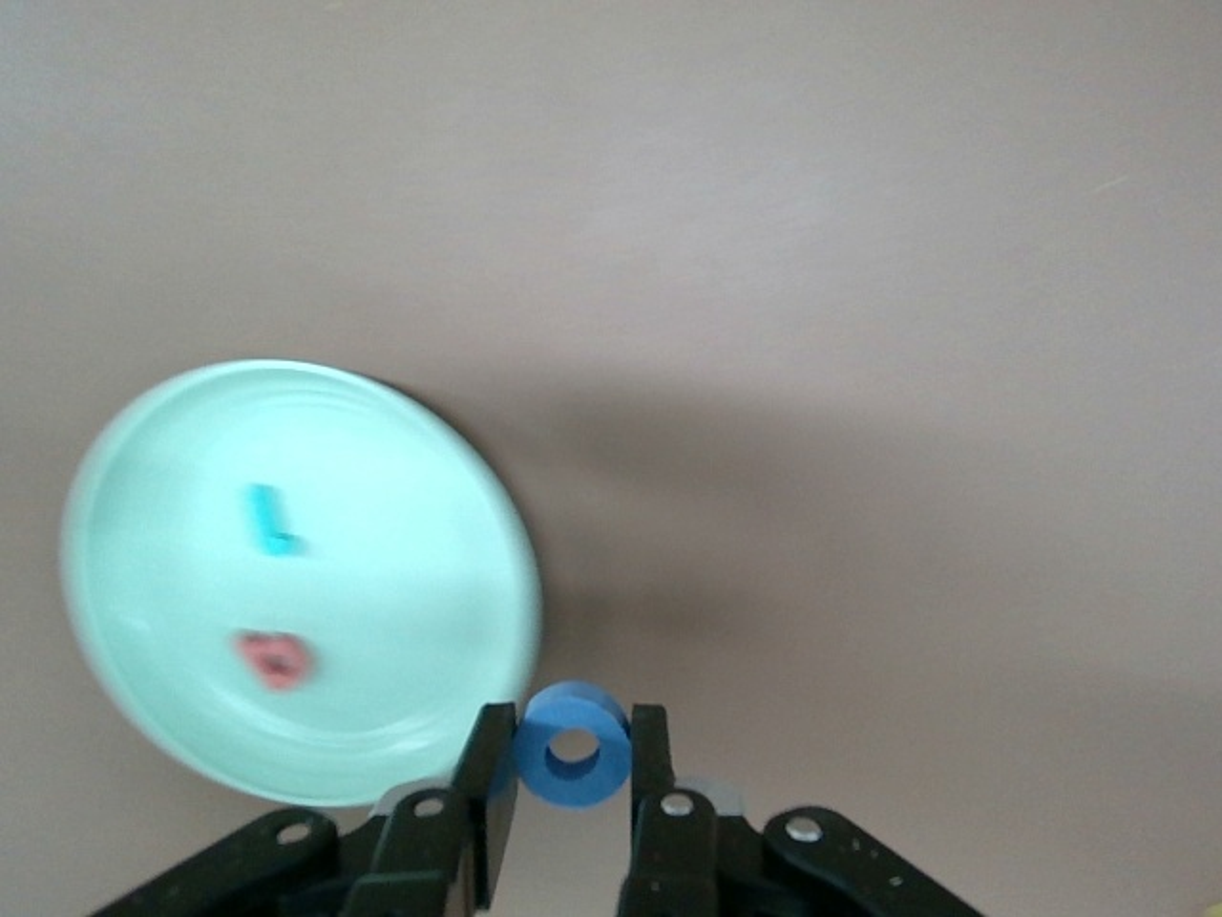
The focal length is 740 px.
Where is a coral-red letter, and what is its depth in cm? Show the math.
Position in the image: (277, 660)
Edges: (257, 633), (298, 681)
Size in the image = √((298 - 257)² + (681 - 633)²) = 63 px
Real size ≈ 2.8 cm
Depth = focal length · real size / size in the image = 740 · 2.8 / 63 = 32.9 cm
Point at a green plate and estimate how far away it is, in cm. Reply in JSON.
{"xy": [382, 478], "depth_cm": 31.2}
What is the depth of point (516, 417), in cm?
30.9
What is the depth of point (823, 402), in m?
0.298
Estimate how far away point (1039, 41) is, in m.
0.264
